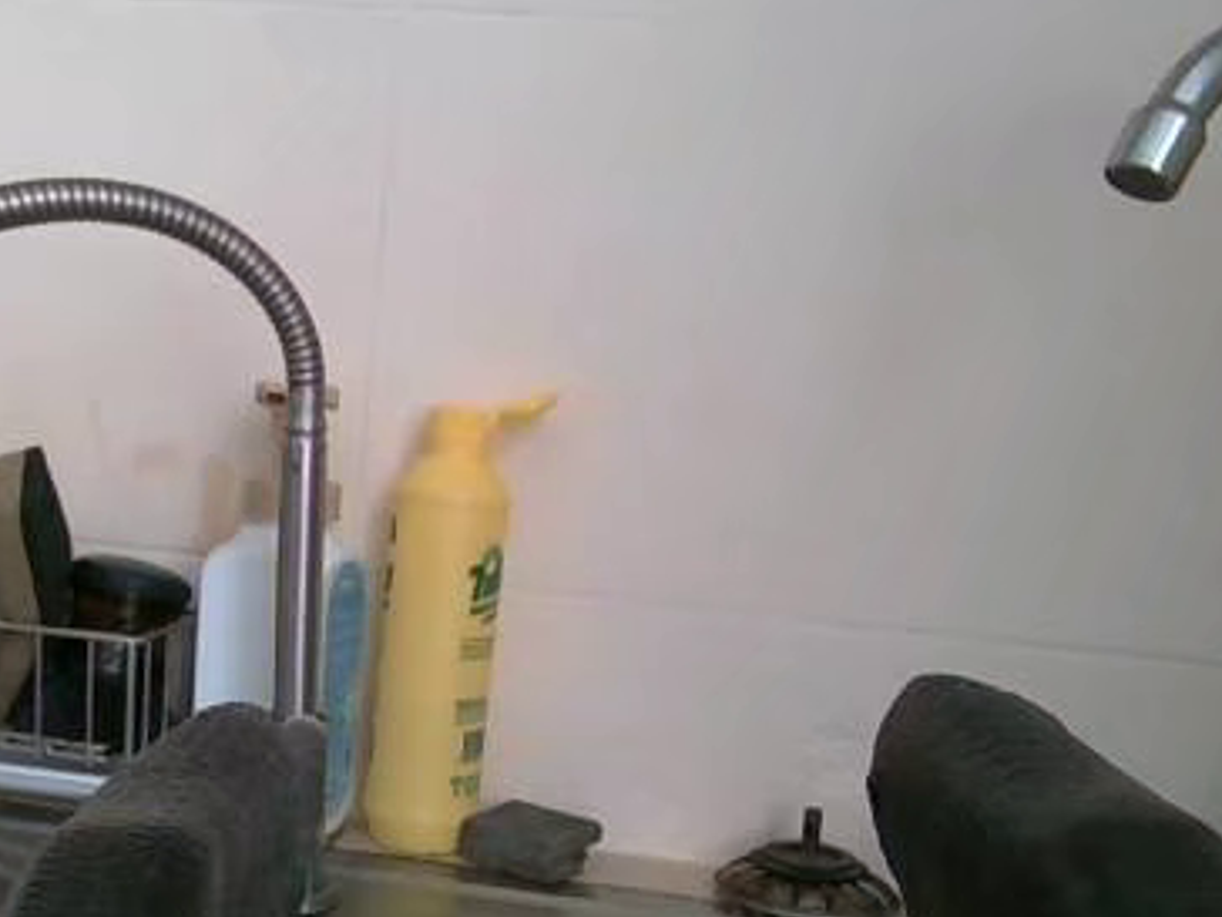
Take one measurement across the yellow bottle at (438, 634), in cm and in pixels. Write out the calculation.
True span ≈ 18.5 cm
Edges: (397, 847), (481, 412)
Span in pixels = √((481 − 397)² + (847 − 412)²) = 443 px
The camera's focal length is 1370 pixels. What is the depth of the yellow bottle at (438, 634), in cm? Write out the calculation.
Depth = focal length × true span / span in pixels = 1370 × 18.5 / 443 = 57.2 cm
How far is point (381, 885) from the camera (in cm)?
54.8
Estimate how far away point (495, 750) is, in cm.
61.3
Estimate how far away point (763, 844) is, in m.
0.60
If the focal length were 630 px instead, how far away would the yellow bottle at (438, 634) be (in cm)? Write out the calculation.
Depth = focal length × true span / span in pixels = 630 × 18.5 / 443 = 26.3 cm
